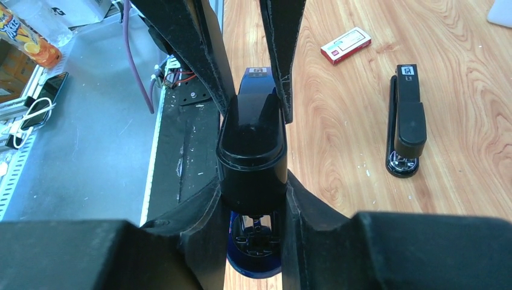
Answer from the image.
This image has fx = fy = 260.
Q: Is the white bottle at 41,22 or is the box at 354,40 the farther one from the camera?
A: The white bottle is more distant.
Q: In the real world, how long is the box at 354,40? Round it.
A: About 8 centimeters, I think.
